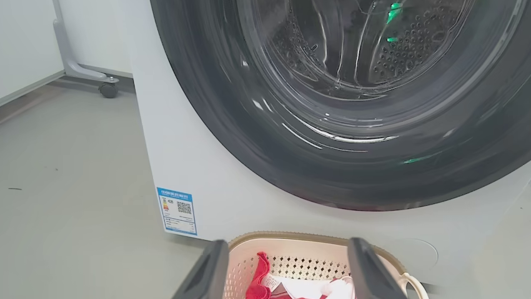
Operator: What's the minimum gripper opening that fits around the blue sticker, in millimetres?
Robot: The real-world width of the blue sticker is close to 56 mm.
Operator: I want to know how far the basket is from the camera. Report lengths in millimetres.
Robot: Seen from the camera, the basket lies at a depth of 463 mm.
